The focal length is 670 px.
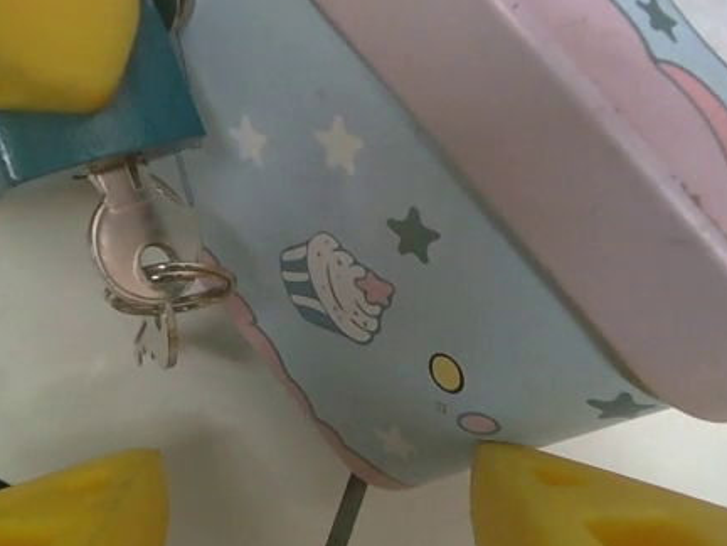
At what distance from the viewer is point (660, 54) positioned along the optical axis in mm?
70

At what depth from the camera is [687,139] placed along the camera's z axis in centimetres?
6.6

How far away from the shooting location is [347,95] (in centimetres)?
7.8

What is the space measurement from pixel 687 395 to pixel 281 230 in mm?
55

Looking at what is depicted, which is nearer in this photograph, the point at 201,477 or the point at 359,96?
the point at 359,96

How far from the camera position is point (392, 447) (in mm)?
110

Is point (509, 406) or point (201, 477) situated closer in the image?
point (509, 406)

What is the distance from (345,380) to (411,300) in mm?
23

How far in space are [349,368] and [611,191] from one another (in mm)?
52

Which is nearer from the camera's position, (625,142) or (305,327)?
(625,142)

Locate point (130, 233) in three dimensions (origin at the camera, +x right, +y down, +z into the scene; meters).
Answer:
(-0.028, -0.005, 0.077)

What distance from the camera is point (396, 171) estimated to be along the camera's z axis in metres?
0.08

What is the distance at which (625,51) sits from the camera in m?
0.07

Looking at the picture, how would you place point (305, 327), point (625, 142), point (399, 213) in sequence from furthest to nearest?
point (305, 327), point (399, 213), point (625, 142)

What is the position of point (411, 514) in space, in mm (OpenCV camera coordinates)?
(9, 46, 131)

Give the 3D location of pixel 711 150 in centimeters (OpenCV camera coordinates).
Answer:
(3.4, -1.2, 6.7)

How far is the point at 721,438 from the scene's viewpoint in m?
0.18

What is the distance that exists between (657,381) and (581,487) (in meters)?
0.01

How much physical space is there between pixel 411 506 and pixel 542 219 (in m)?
0.08

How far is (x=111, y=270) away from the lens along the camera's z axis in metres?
0.08

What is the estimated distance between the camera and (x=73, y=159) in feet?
0.22

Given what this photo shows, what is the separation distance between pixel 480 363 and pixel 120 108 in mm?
54

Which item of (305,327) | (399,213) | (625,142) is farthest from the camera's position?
(305,327)
